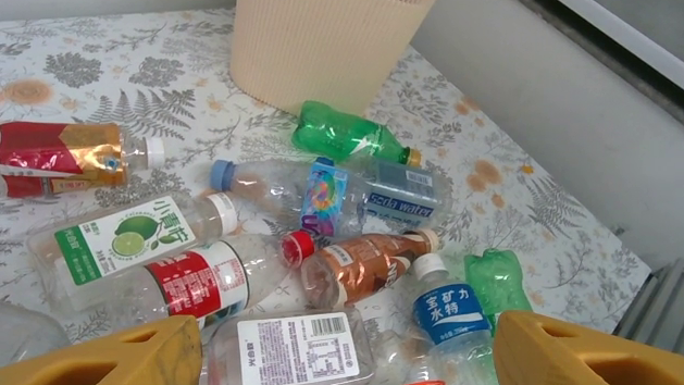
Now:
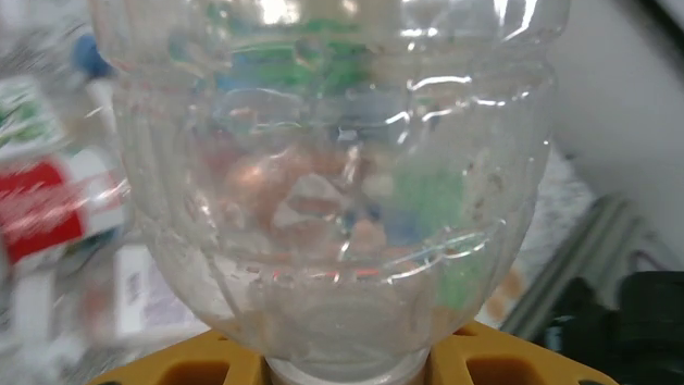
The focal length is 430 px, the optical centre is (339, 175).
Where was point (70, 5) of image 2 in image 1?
[186, 139]
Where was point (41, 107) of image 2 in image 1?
[178, 216]
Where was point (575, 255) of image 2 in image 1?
[641, 325]
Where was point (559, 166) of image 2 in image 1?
[609, 240]
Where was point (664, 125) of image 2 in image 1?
out of view
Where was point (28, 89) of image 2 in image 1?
[169, 204]
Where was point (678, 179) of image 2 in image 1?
out of view
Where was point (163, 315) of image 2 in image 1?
[275, 377]
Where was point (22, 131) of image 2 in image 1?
[166, 235]
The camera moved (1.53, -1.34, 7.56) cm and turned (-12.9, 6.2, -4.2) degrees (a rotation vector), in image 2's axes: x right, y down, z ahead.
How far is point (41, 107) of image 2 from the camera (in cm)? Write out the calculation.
In image 1: (178, 216)
Lens distortion: small
Corrected for the turn = (178, 216) rotated by (12.9, -6.2, 4.2) degrees = (122, 104)
Disparity in x = 122 − 41 = 81 px
Pixels from centre = 122 − 339 = -217 px
Depth = (focal length × move right − pixels from centre × move ahead) / disparity = (430 × 1.53 − (-217) × 7.56) / 81 = (657.9 − (-1640.52)) / 81 = 2298.42 / 81 = 28.4 cm
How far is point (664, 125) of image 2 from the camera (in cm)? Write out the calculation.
In image 1: out of view, so can't triangulate
Depth by eye ≈ 63.7 cm
